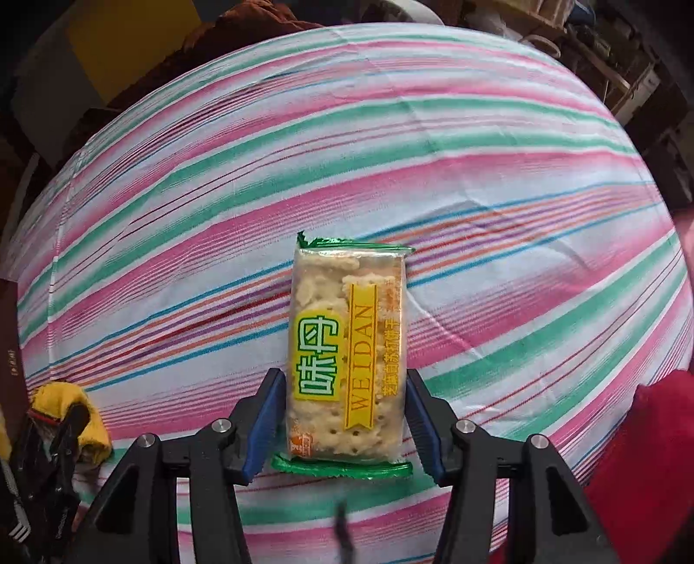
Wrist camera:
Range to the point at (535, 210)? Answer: roughly 14.2cm
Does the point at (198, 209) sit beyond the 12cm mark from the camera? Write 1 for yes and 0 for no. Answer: 1
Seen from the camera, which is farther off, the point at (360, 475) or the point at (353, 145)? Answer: the point at (353, 145)
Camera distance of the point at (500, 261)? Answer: roughly 13.9cm
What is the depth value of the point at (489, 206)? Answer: roughly 14.6cm
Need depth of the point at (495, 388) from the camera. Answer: roughly 12.6cm
